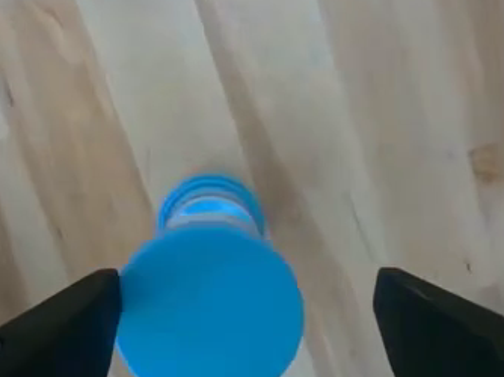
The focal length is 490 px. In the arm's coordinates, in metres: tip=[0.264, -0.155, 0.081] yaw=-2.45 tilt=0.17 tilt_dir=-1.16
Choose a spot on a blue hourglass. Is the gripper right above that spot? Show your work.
Blue hourglass: pixel (212, 288)
Going straight down, the gripper lands at: (250, 287)
Gap right in the picture: about -0.009 m
Gap up in the picture: about 0.001 m
Picture right, in the arm's axes = (cos(yaw), sin(yaw)) = (cos(-2.45), sin(-2.45)) = (-0.770, -0.638)
Picture up, in the arm's axes = (-sin(yaw), cos(yaw)) = (0.638, -0.770)
Move = gap right * picture right + gap up * picture up = -0.009 * (-0.770, -0.638) + 0.001 * (0.638, -0.770) = (0.008, 0.005) m
New position = tip + move = (0.264, -0.155) + (0.008, 0.005) = (0.272, -0.150) m
Length of the move = sqrt(0.008^2 + 0.005^2) = 0.009 m
Lined up (within 0.02 m)? 0.009 < 0.02, so yes
